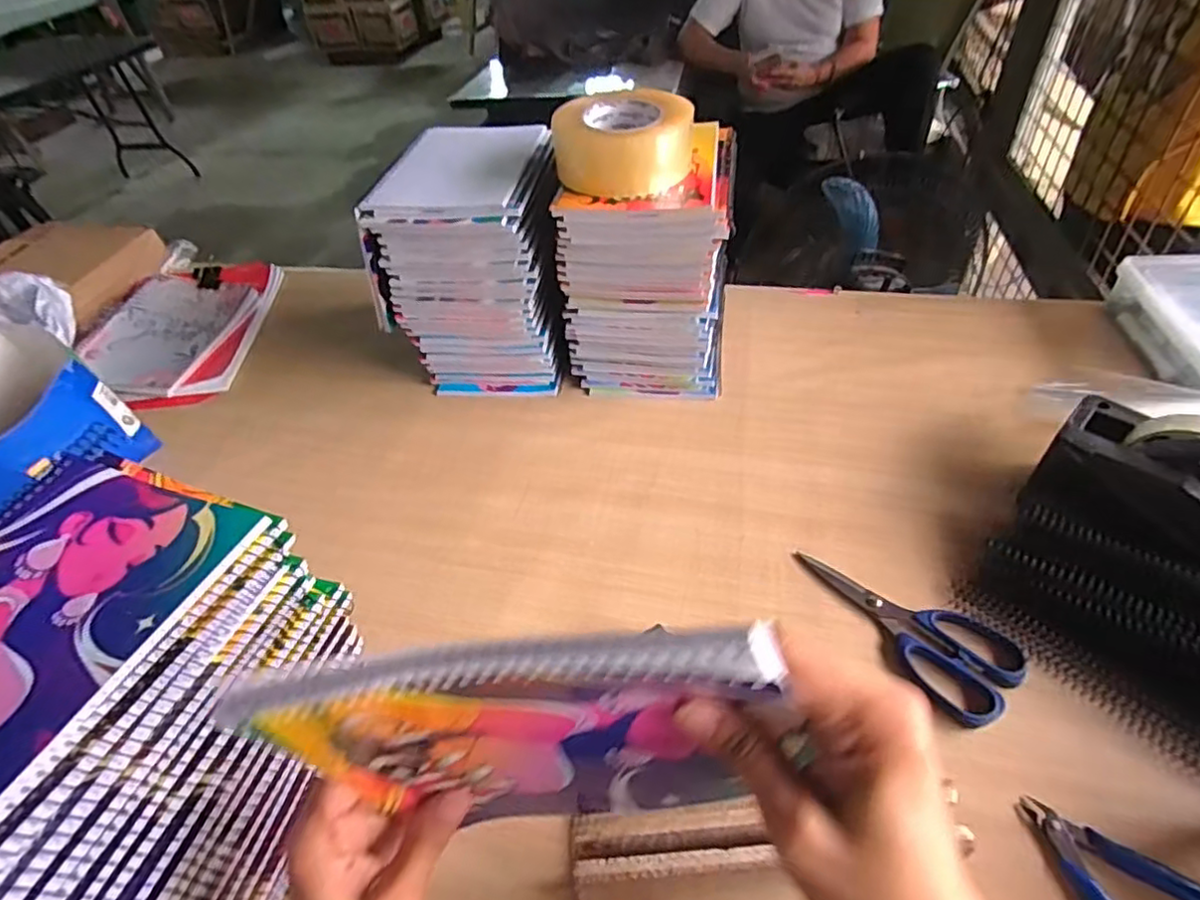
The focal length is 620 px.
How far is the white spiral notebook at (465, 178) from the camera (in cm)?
65.8
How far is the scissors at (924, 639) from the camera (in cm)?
48.6
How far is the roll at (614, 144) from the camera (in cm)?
59.2
